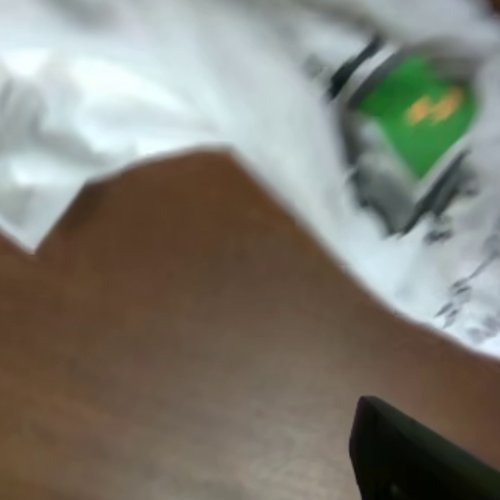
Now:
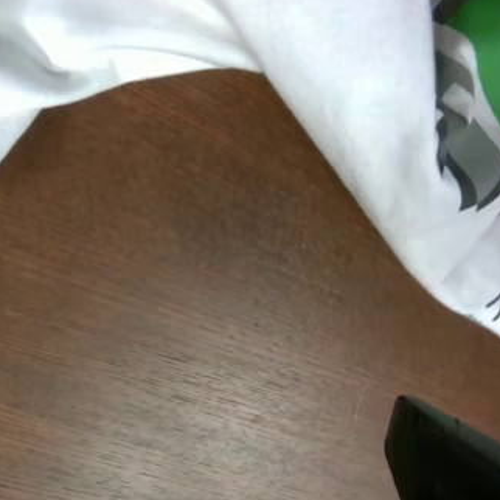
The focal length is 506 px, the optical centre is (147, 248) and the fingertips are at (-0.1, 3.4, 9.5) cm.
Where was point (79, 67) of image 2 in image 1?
[111, 150]
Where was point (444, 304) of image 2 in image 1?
[402, 313]
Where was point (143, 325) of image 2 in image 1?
[166, 333]
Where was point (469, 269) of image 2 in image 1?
[419, 286]
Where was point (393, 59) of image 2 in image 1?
[309, 138]
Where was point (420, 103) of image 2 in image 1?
[336, 163]
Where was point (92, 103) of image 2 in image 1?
[121, 177]
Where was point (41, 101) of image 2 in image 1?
[87, 174]
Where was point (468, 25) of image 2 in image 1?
[371, 109]
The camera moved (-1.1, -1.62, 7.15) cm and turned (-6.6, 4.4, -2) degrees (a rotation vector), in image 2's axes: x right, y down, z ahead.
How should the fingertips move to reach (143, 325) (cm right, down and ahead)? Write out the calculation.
In image 1: (166, 333)
Lens distortion: small
With the camera's turn undone = (166, 333) rotated by (6.6, -4.4, 2) degrees = (125, 274)
Disparity in y = 274 - 325 = -51 px
Pixels from centre = 274 - 248 = 26 px
Depth = (focal length * move down - pixels from centre * move ahead) / disparity = (506 * (-1.62) - 26 * 7.15) / (-51) = (-819.72 - 185.9) / (-51) = -1005.62 / (-51) = 19.7 cm
Right of the camera = (x - centre x) * depth / focal length = (143 - 147) * 19.7 / 506 = -0.2 cm
Down from the camera = (y - centre y) * depth / focal length = (325 - 248) * 19.7 / 506 = 3.0 cm
Offset = (right, down, depth) - fingertips = (-0.2, 3.0, 19.7) - (-0.1, 3.4, 9.5) = (-0.1, -0.4, 10.2) cm
If I closed now, would that point be between the fingertips? no
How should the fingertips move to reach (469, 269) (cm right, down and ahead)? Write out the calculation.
In image 1: (419, 286)
Lens distortion: small
With the camera's turn undone = (419, 286) rotated by (6.6, -4.4, 2) degrees = (370, 236)
Disparity in x = 370 - 469 = -99 px
Pixels from centre = 370 - 147 = 223 px
Depth = (focal length * move right - pixels from centre * move ahead) / disparity = (506 * (-1.1) - 223 * 7.15) / (-99) = (-556.6 - 1594.45) / (-99) = -2151.05 / (-99) = 21.7 cm
Right of the camera ~ 14.0 cm
Down from the camera ~ 0.9 cm
Offset = (right, down, depth) - fingertips = (14.0, 0.9, 21.7) - (-0.1, 3.4, 9.5) = (14.1, -2.5, 12.2) cm
If I closed now, would that point be between the fingertips? no
